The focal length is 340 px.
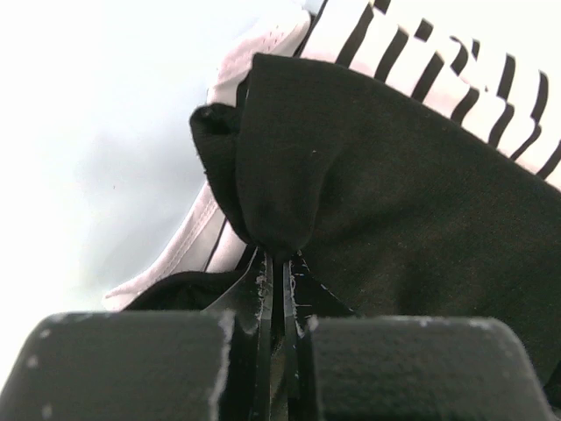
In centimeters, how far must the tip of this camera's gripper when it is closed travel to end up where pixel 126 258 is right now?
7.0

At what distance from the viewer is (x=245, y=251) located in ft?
0.506

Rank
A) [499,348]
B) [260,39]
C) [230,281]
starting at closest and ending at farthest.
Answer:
[499,348] < [260,39] < [230,281]

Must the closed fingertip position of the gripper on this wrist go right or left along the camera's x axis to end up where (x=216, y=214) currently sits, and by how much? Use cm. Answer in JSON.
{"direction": "left", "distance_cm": 2.6}

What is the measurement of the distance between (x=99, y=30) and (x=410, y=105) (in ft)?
0.382

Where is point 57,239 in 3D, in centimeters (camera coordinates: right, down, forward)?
(-9.7, 1.3, 14.8)

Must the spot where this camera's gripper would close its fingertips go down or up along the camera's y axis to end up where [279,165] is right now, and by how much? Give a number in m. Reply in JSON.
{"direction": "up", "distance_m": 0.035}

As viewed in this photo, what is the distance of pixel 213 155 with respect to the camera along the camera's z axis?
0.127 metres

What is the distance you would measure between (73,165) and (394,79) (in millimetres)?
132

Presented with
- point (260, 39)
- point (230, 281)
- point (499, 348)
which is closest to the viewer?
point (499, 348)

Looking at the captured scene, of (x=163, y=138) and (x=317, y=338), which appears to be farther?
(x=163, y=138)

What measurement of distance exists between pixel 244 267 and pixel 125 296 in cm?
5.8

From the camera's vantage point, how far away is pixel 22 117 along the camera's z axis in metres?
0.125

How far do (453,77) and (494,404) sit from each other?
141 mm

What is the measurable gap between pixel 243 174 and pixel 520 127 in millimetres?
124

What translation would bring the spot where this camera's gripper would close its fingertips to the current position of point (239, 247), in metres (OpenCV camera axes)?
(-0.016, -0.001, 0.004)

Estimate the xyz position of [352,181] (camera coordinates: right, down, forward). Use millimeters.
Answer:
(29, -12, 137)

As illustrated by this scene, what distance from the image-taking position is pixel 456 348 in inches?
1.25

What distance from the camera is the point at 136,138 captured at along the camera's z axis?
135 mm

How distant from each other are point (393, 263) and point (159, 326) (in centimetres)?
13.3

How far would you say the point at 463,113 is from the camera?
14.4cm

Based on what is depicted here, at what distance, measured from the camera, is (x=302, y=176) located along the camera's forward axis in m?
0.132

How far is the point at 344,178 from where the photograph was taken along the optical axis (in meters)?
0.136

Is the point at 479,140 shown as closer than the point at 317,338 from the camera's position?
No

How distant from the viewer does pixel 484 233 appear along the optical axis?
5.91 inches

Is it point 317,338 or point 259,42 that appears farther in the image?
point 259,42

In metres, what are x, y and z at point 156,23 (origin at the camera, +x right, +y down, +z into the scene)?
(-0.043, -0.065, 0.119)
